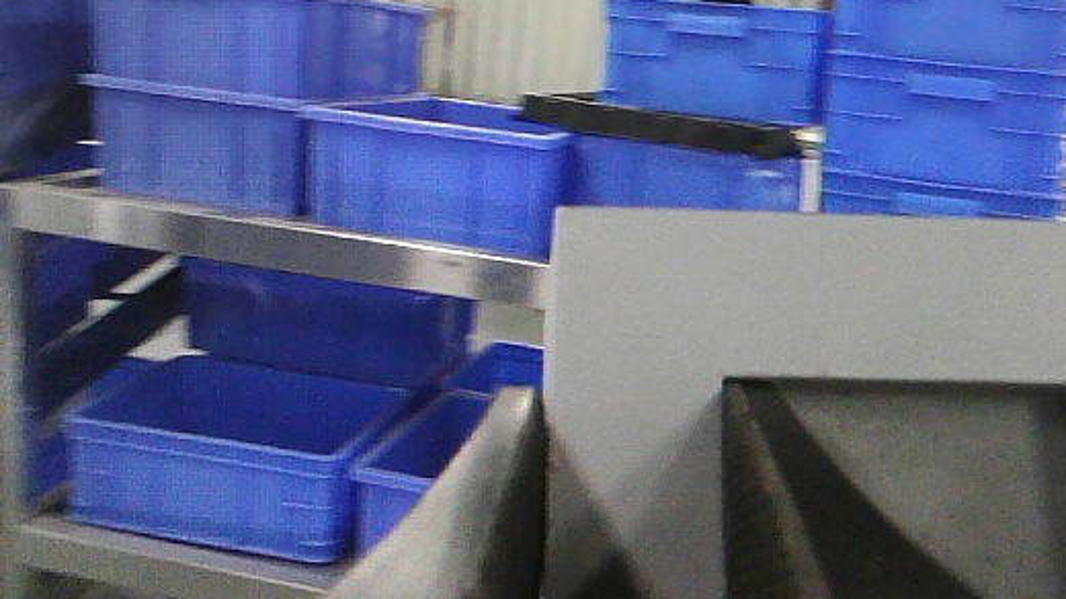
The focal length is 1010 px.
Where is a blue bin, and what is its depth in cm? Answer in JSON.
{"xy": [212, 452], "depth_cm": 146.9}
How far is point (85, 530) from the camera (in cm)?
151.1
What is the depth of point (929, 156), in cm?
121.9
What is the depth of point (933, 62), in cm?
121.2
